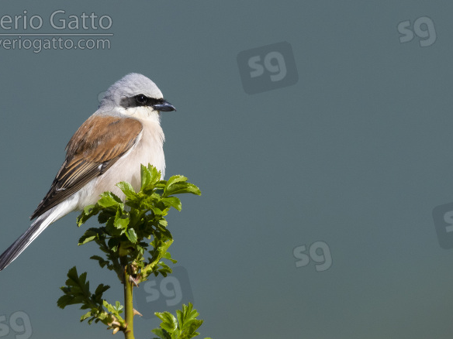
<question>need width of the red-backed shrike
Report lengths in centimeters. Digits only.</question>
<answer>5.3</answer>
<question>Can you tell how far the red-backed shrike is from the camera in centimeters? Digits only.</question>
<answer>61.8</answer>
